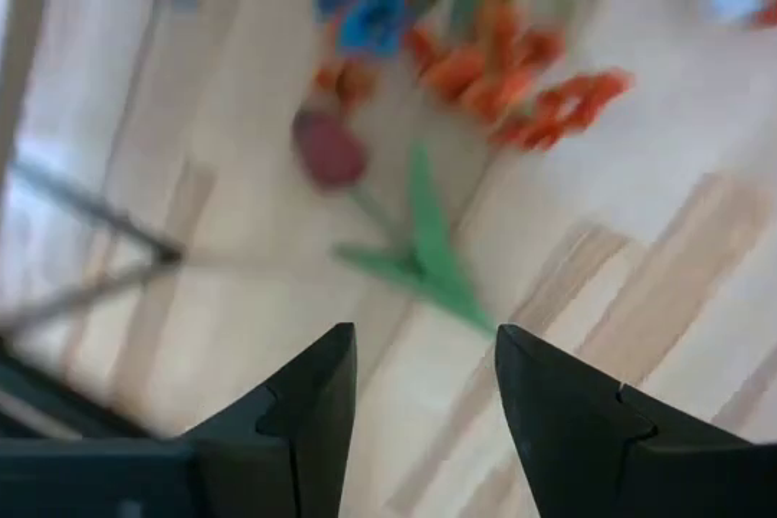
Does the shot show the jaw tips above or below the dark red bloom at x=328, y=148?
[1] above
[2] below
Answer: 2
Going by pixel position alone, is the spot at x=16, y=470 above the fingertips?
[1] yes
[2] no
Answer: 2
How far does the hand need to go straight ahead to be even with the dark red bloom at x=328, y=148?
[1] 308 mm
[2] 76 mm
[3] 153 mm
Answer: 3
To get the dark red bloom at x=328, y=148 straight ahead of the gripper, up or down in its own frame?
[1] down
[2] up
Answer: 2
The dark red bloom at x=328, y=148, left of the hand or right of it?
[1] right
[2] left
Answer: 2
